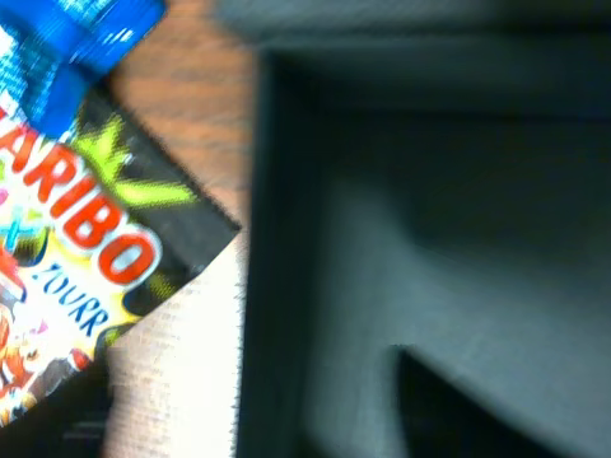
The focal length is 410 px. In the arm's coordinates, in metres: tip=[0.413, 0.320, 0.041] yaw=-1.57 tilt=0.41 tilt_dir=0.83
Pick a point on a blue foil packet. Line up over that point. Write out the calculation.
Blue foil packet: pixel (38, 48)
Going straight down, the gripper lands at: (291, 311)
Error right in the picture ≈ -0.075 m
Error up in the picture ≈ 0.083 m
Picture right, in the arm's axes = (cos(yaw), sin(yaw)) = (cos(-1.57), sin(-1.57)) = (0.001, -1.000)
Picture up, in the arm's axes = (-sin(yaw), cos(yaw)) = (1.000, 0.001)
Move = error right × picture right + error up × picture up = -0.075 × (0.001, -1.000) + 0.083 × (1.000, 0.001) = (0.083, 0.075) m
New position = tip + move = (0.413, 0.320) + (0.083, 0.075) = (0.496, 0.395) m
Distance to move = √(0.083² + 0.075²) = 0.112 m
Already lined up (within 0.02 m)? 0.112 ≥ 0.02, so no
